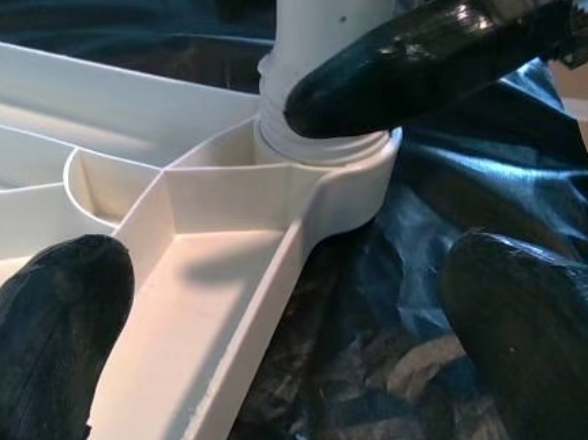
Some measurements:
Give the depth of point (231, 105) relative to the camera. roughly 20.8 centimeters
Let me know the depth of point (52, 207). roughly 17.2 centimeters
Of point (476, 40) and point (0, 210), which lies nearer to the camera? point (476, 40)
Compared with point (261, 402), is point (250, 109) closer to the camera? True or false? false
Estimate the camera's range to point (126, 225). roughly 15.7 centimeters
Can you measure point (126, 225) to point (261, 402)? roughly 6.4 centimeters
